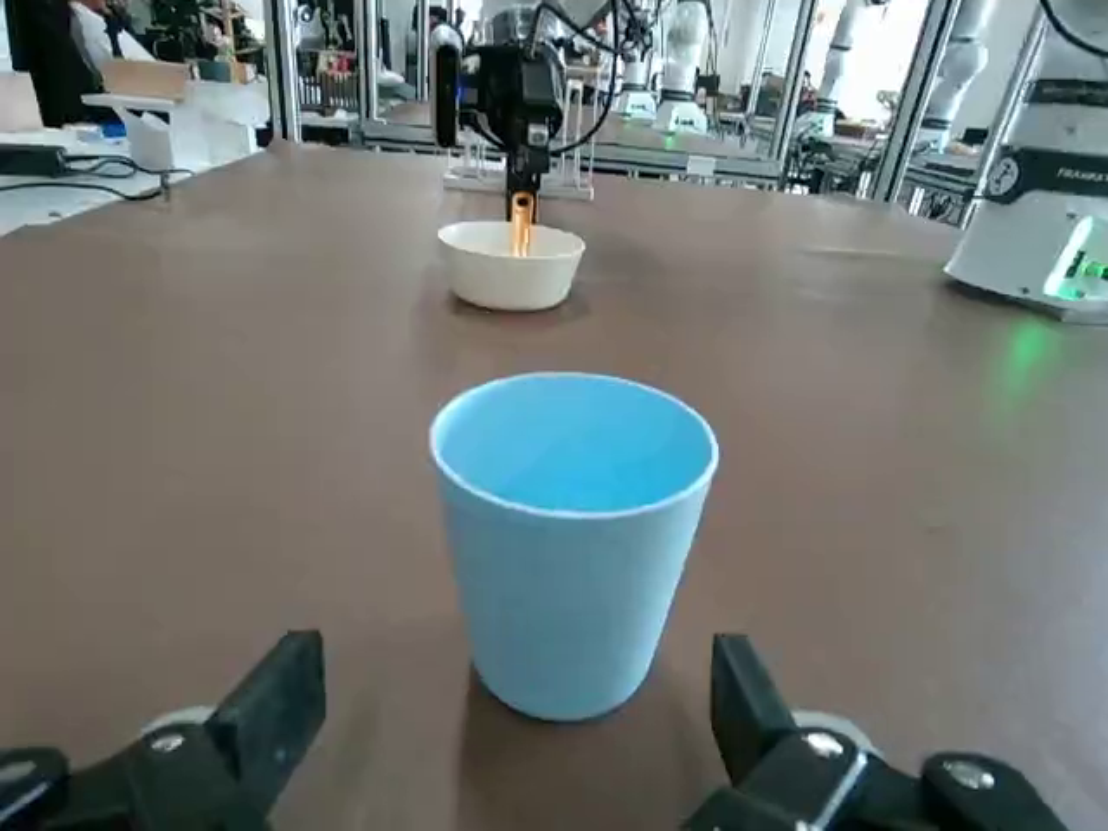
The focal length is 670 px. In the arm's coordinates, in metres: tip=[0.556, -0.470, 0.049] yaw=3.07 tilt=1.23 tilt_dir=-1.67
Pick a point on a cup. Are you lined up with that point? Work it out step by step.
Cup: pixel (575, 565)
Going straight down, the gripper lands at: (511, 782)
Gap right in the image ≈ 0.010 m
Gap up in the image ≈ 0.009 m
Image right, in the arm's axes = (cos(yaw), sin(yaw)) = (cos(3.07), sin(3.07)) = (-0.997, 0.072)
Image up, in the arm's axes = (-sin(yaw), cos(yaw)) = (-0.072, -0.997)
Move = gap right × image right + gap up × image up = 0.010 × (-0.997, 0.072) + 0.009 × (-0.072, -0.997) = (-0.011, -0.008) m
New position = tip + move = (0.556, -0.470) + (-0.011, -0.008) = (0.545, -0.478) m
Distance to move = √((-0.011)² + (-0.008)²) = 0.014 m
Lined up (within 0.02 m)? 0.014 < 0.02, so yes
